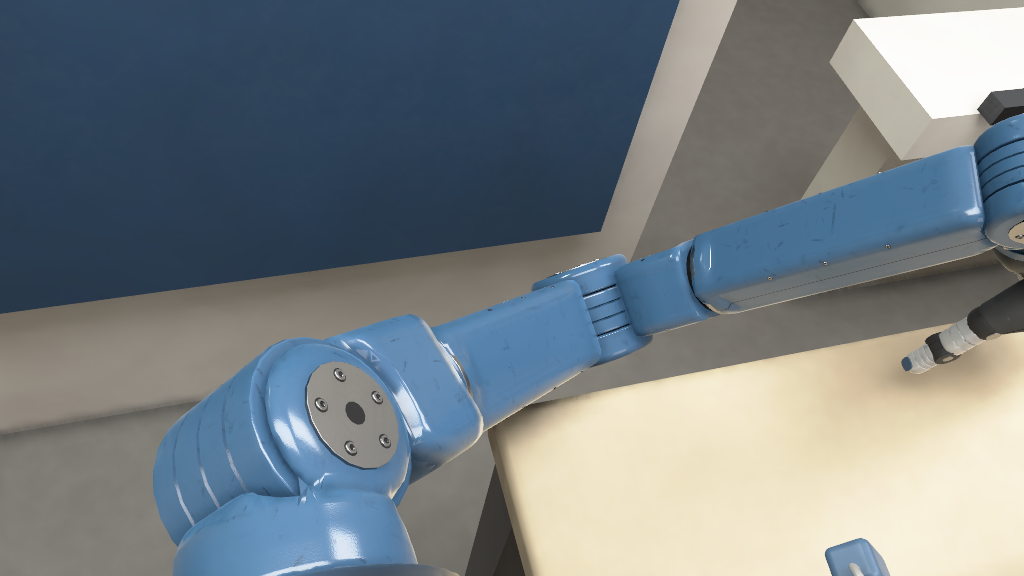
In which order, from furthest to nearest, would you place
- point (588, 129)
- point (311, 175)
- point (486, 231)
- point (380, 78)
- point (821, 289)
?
point (486, 231) > point (588, 129) > point (311, 175) > point (380, 78) > point (821, 289)

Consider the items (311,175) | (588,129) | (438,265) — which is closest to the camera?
(311,175)

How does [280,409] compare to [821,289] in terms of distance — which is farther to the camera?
[821,289]

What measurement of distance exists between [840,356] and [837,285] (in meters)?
0.175

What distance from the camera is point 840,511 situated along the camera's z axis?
2.435 ft

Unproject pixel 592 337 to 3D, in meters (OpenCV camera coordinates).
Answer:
(0.079, 0.049, 0.768)

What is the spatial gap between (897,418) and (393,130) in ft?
2.394

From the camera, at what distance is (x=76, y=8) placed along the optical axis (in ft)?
2.732

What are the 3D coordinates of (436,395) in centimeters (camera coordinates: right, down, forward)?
(-5.1, 7.2, 52.2)

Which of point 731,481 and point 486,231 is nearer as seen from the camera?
point 731,481

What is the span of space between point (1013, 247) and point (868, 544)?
1.332 ft

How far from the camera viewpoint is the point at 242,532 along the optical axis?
379 mm

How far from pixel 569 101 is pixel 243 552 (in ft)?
2.927

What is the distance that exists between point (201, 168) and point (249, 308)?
40.9 centimetres

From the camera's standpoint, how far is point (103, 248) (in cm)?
113.6

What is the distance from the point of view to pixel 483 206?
1288mm

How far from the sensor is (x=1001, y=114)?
51.45 inches

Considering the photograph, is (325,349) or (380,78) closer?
(325,349)

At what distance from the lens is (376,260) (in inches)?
52.38

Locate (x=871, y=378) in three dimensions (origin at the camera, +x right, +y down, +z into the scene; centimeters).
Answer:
(38.6, 9.7, 83.5)

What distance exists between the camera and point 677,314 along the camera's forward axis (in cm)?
77.9

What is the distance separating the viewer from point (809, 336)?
192.2 centimetres

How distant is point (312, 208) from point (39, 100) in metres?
0.382
